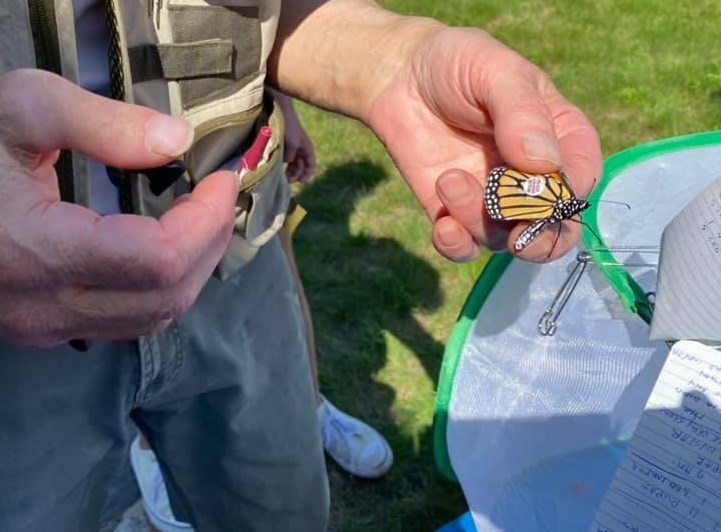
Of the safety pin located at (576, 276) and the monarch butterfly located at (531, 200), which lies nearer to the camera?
the monarch butterfly
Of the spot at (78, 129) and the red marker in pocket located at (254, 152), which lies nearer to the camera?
the spot at (78, 129)
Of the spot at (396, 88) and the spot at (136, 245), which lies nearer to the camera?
the spot at (136, 245)
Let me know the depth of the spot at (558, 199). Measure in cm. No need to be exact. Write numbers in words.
sixty-six centimetres
